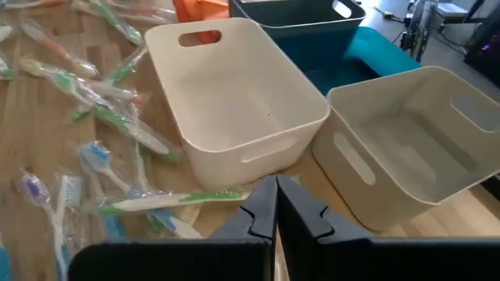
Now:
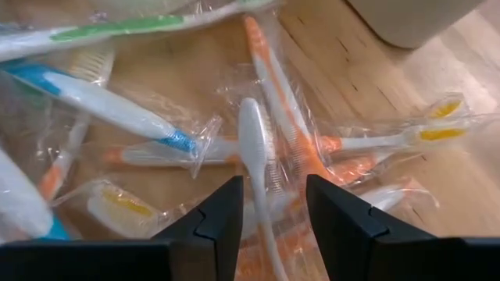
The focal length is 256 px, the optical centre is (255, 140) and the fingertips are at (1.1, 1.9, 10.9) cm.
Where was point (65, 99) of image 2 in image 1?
[174, 232]
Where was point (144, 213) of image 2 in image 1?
out of view
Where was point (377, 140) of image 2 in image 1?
out of view
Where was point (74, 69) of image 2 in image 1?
[182, 216]
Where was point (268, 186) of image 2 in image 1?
out of view
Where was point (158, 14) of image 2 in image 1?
[230, 191]
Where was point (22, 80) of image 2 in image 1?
[159, 219]
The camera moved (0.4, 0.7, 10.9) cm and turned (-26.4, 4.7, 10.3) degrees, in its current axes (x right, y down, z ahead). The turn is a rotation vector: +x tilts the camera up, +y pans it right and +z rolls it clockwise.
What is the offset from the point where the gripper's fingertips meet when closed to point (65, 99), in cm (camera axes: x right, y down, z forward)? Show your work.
Match in image 1: (174, 232)
Lens distortion: small
Corrected for the turn = (174, 232) rotated by (26.4, -4.7, -10.3) degrees = (163, 126)
Disparity in x = 163 − 65 = 98 px
Pixels from centre = 163 − 255 = -92 px
Depth = (focal length × move right − pixels from centre × move ahead) ÷ disparity = (256 × 0.4 − (-92) × 10.9) ÷ 98 = (102.4 − (-1002.8)) ÷ 98 = 1105.2 ÷ 98 = 11.3 cm
Right of the camera = (x − centre x) × depth ÷ focal length = (65 − 255) × 11.3 ÷ 256 = -8.4 cm
Down from the camera = (y − centre y) × depth ÷ focal length = (99 − 140) × 11.3 ÷ 256 = -1.8 cm
Offset = (right, down, depth) − fingertips = (-8.4, -1.8, 11.3) − (1.1, 1.9, 10.9) = (-9.5, -3.7, 0.4) cm
Between the fingers? no
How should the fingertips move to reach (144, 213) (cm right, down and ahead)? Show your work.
Match in image 1: out of view, so can't triangulate
Estimated depth ≈ 11.3 cm
Right of the camera = (x − centre x) × depth ÷ focal length = (144 − 255) × 11.3 ÷ 256 = -4.9 cm
Down from the camera = (y − centre y) × depth ÷ focal length = (213 − 140) × 11.3 ÷ 256 = 3.2 cm
Offset = (right, down, depth) − fingertips = (-4.9, 3.2, 11.3) − (1.1, 1.9, 10.9) = (-6.0, 1.3, 0.4) cm
Between the fingers? no
